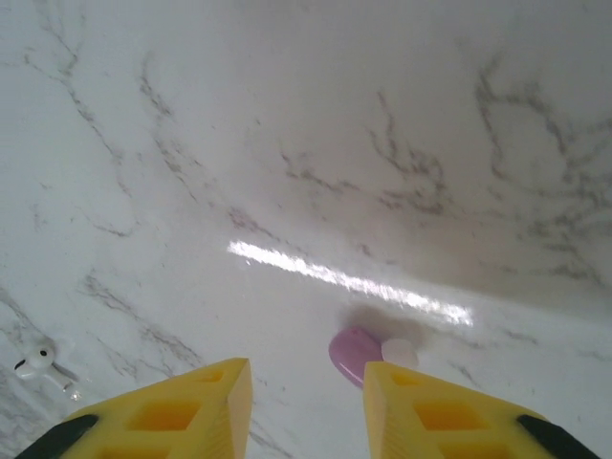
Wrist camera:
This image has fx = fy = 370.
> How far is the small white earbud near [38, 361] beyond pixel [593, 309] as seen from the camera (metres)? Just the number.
0.114
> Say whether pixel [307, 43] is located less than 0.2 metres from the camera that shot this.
Yes.
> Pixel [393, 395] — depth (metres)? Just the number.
0.070
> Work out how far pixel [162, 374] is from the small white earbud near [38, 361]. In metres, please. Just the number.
0.085
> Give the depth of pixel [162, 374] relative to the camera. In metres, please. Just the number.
0.182
